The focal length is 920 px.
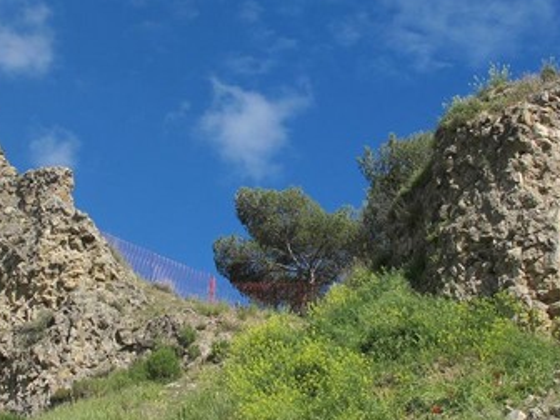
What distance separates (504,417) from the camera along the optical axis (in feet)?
26.9

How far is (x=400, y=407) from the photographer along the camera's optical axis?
916 centimetres

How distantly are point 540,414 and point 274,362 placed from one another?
13.8 feet

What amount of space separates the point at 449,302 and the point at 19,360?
7671mm

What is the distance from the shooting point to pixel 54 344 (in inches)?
601

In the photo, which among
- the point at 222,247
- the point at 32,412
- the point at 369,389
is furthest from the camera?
the point at 222,247

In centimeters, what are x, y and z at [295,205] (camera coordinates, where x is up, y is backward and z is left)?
(11, -2739, -45)

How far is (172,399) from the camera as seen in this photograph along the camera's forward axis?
497 inches

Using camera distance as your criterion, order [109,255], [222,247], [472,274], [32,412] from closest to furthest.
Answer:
[472,274], [32,412], [109,255], [222,247]

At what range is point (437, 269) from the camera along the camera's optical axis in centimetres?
1229

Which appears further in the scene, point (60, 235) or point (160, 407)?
point (60, 235)

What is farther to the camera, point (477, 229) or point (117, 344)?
point (117, 344)

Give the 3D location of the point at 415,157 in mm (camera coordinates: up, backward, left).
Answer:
(1430, -25593, -3716)

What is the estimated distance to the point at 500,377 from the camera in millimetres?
9379

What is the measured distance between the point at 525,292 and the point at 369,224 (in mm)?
14470

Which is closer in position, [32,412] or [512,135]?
[512,135]

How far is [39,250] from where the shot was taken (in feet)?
53.8

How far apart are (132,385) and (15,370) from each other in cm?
262

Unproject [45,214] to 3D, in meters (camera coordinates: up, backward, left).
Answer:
(-0.08, -16.86, 4.33)

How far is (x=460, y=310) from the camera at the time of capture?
439 inches

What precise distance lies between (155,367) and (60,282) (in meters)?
3.08

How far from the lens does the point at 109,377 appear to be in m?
14.5

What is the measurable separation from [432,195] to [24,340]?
734 centimetres
